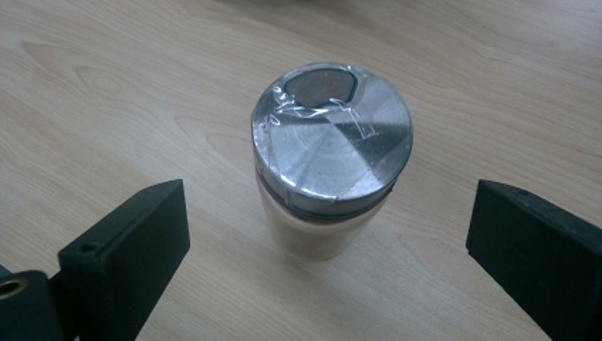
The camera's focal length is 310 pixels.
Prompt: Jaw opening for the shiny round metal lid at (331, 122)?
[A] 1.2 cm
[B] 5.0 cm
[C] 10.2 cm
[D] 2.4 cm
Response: [B] 5.0 cm

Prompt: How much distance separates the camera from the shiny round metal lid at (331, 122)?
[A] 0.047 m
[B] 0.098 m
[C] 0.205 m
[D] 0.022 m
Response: [B] 0.098 m

